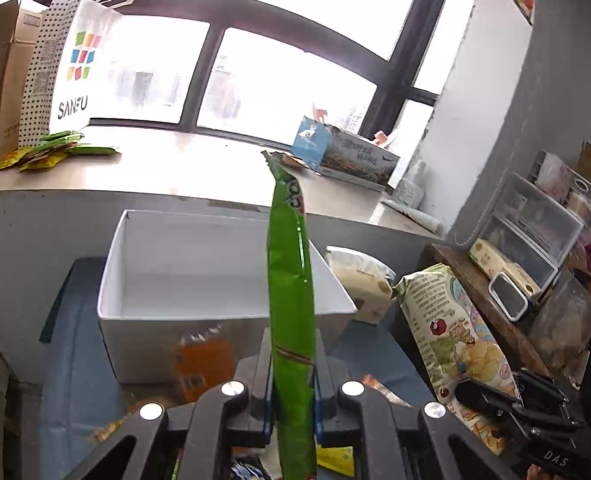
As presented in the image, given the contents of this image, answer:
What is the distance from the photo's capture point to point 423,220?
0.779 m

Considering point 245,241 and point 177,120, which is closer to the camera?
point 245,241

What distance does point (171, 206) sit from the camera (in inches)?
16.02

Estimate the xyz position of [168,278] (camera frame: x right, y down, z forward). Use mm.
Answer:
(-212, 60, 412)

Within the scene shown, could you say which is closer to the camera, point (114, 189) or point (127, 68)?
point (114, 189)

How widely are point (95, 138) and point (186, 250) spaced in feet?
1.584

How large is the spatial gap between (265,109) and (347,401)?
1014 mm

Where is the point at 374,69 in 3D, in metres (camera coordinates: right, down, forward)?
(0.323, -0.715, 0.919)

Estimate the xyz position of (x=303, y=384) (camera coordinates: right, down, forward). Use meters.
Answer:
(0.003, 0.045, 0.076)

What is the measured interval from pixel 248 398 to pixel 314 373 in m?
0.023

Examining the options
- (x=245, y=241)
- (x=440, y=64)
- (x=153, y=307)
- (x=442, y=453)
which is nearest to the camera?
(x=442, y=453)

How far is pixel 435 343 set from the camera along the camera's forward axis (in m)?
0.164

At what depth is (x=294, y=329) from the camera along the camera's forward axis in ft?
0.265

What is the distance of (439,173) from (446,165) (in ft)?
0.133

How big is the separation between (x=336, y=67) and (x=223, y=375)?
3.576 ft

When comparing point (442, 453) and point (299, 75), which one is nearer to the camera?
point (442, 453)

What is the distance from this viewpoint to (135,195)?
1.218 feet

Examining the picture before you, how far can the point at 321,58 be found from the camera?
2.838ft

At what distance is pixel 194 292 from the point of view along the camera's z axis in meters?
0.406

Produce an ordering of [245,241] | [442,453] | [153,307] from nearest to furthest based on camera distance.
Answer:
[442,453] → [153,307] → [245,241]

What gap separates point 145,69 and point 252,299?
837mm

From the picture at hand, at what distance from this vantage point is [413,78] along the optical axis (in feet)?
3.031

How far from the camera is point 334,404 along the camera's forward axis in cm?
7.0
